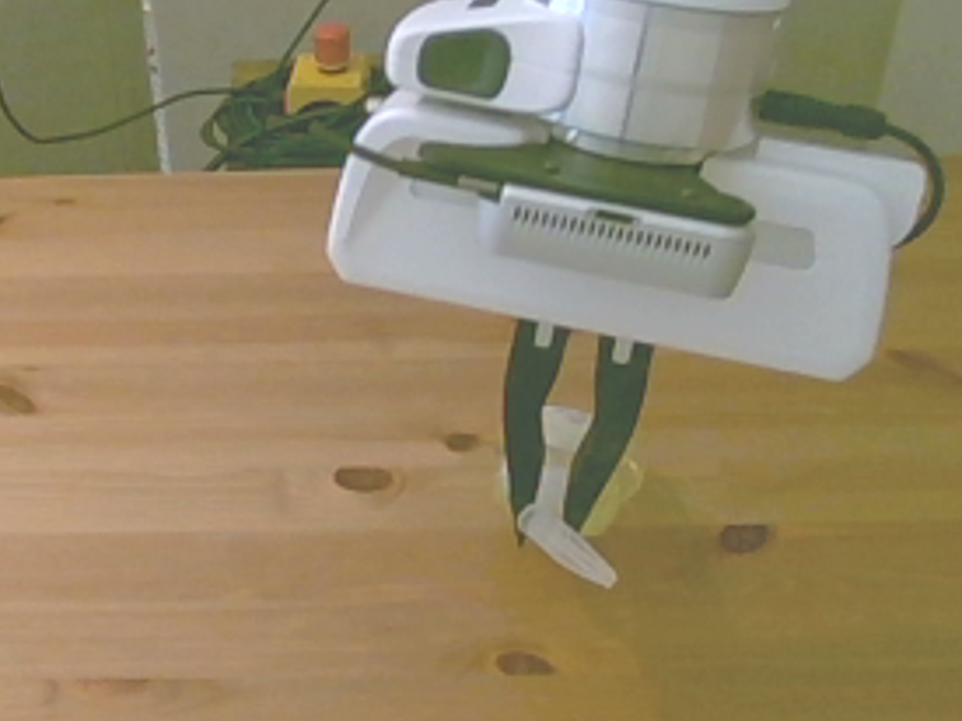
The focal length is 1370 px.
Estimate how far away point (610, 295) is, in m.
0.494
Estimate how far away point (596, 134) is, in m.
0.464
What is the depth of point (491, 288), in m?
0.506
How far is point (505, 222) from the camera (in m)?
0.496
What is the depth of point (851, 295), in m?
0.470
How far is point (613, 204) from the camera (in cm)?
48.6
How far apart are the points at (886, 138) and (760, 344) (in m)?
0.082
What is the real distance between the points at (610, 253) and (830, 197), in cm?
7.6
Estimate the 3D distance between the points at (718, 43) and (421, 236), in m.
0.128
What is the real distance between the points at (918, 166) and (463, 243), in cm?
15.6
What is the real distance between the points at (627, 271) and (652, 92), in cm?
7.5
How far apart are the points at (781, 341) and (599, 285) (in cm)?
6.5
